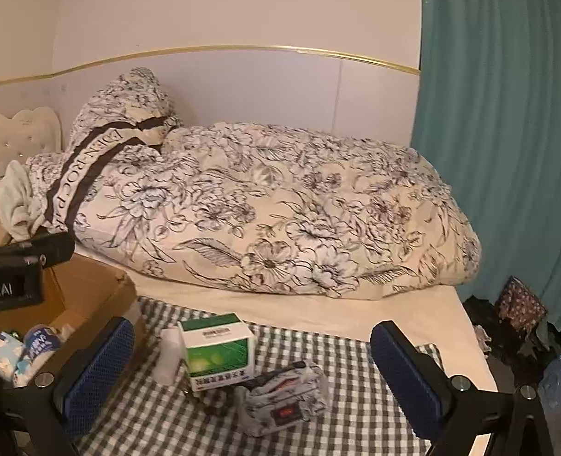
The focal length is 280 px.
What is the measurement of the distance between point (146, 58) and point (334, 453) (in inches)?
62.01

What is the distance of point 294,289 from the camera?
546 mm

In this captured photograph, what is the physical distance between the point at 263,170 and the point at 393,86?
28.84 inches

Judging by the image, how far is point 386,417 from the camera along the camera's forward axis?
0.321 m

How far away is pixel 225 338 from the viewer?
340 millimetres

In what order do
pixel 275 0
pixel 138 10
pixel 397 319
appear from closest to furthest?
pixel 397 319
pixel 275 0
pixel 138 10

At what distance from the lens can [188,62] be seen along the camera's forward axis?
1.097 metres

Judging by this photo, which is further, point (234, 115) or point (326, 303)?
point (234, 115)

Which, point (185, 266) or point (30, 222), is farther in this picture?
point (30, 222)

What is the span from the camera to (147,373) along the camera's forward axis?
0.359 meters

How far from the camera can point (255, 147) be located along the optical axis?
28.83 inches

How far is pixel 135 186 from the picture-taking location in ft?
1.815

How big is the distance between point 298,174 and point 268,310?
1.179 ft

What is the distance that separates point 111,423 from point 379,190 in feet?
2.251

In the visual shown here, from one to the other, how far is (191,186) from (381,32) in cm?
99.1

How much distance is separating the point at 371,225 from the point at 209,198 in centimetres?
34.2

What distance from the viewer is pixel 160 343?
1.371 ft

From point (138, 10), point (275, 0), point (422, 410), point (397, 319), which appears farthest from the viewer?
point (138, 10)

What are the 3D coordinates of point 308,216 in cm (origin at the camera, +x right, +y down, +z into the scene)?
(5.9, -2.3, 59.6)

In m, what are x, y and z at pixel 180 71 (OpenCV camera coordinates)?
(-0.443, -0.734, 1.119)

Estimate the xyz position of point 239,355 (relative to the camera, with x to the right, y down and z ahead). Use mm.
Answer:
(-51, 168, 347)

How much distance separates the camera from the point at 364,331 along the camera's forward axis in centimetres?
49.0

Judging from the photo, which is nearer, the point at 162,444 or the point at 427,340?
the point at 162,444
